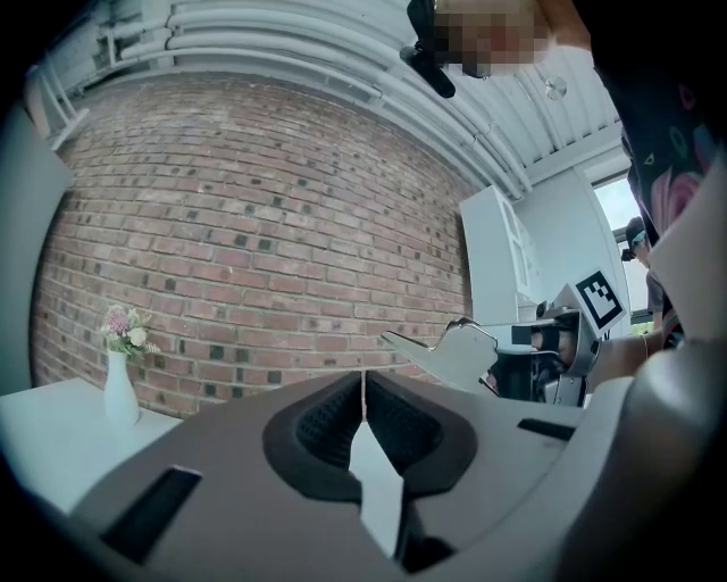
what is distance between the brick wall near (260, 251) and the flat pointed blade near (439, 352)
I need it in mm.
Around 581 millimeters
In this picture, how far from the camera is the flat pointed blade near (439, 352) (mm)?
Around 166 millimeters
depth from camera for the spot at pixel (350, 182)
I need it in mm.
Around 738 millimeters
Taking depth into account, what's the distance between the spot at pixel (500, 159) and the spot at pixel (325, 408) (mm)?
Around 2261 millimeters
Report the point-to-point distance between the spot at pixel (487, 302) and the spot at pixel (464, 268). I need it in mm.
Around 307 millimeters
